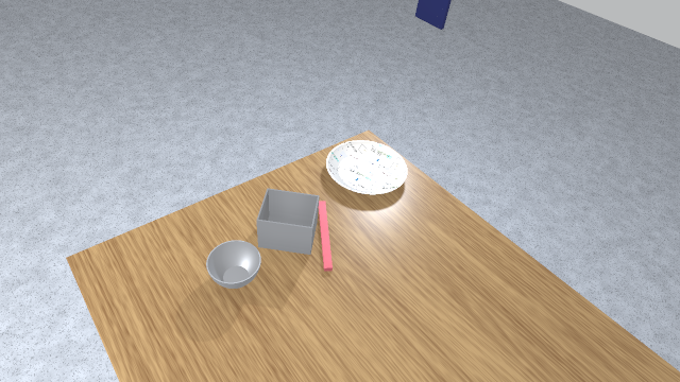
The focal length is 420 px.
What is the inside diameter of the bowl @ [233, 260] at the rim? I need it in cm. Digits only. 9
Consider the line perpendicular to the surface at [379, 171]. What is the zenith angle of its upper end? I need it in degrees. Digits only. 0
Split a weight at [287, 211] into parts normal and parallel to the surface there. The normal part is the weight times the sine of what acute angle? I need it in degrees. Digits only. 0
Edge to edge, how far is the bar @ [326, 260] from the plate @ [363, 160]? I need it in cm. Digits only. 5
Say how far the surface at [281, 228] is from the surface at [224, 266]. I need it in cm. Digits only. 12
